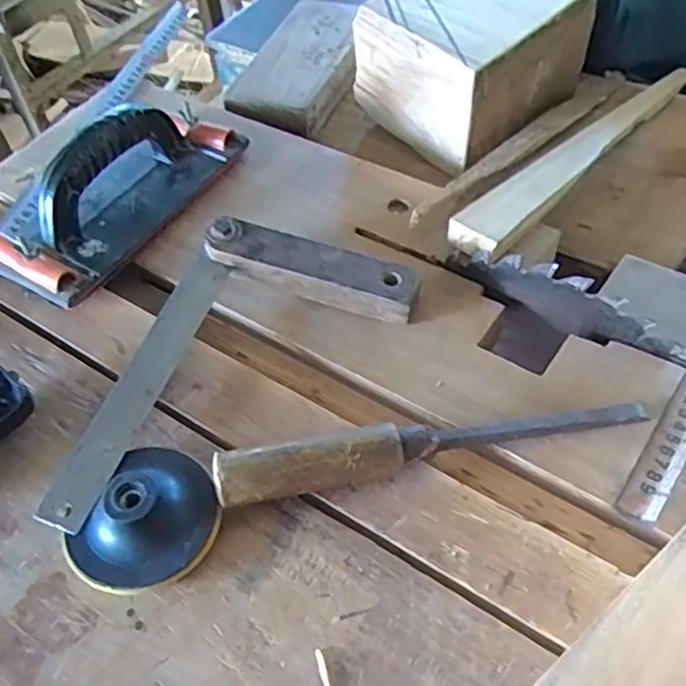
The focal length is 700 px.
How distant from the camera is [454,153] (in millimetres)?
616

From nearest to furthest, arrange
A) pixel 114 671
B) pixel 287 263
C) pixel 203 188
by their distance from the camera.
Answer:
pixel 114 671, pixel 287 263, pixel 203 188

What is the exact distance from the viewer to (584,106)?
660 mm

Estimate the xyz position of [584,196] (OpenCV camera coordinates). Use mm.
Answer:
(199, -119, 602)

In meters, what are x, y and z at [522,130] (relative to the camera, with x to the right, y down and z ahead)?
(0.150, -0.177, 0.616)

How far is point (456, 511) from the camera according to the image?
1.284 ft

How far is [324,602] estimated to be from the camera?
0.360m

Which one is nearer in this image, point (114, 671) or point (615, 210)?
point (114, 671)

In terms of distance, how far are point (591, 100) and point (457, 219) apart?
0.249 metres

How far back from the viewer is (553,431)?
16.30 inches

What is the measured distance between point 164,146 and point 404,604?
0.422 metres

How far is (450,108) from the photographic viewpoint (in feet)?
1.947

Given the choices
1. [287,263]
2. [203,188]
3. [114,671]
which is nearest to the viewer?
[114,671]

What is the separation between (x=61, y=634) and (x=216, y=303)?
230mm

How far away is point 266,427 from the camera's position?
17.30 inches

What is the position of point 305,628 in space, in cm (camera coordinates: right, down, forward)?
(-2.0, 14.9, 35.2)

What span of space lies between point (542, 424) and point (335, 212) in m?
0.242

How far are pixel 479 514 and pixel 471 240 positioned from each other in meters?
0.206

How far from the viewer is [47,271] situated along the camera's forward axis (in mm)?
517

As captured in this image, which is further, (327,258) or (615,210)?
(615,210)

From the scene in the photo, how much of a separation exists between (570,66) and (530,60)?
74 mm

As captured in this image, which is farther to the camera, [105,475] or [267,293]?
[267,293]

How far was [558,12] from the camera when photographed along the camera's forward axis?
581 millimetres
